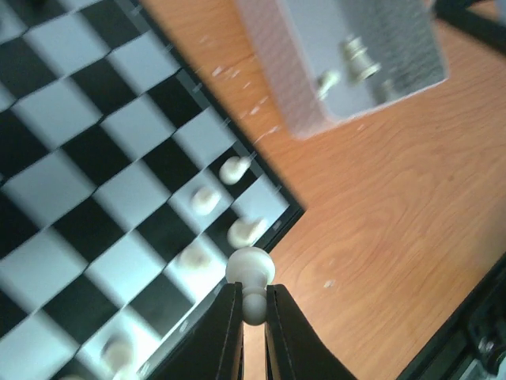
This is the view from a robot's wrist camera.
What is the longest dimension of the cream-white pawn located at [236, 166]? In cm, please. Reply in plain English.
The longest side of the cream-white pawn located at [236, 166] is approximately 2.5 cm.
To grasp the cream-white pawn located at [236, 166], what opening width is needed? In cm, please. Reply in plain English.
The real width of the cream-white pawn located at [236, 166] is roughly 1.6 cm.
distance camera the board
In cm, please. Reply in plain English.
Along the camera's viewing axis, the board is 19.3 cm out.
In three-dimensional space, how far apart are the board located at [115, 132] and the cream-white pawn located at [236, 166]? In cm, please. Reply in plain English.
Measured in 3D, the distance from the board located at [115, 132] to the cream-white pawn located at [236, 166] is 8.1 cm.
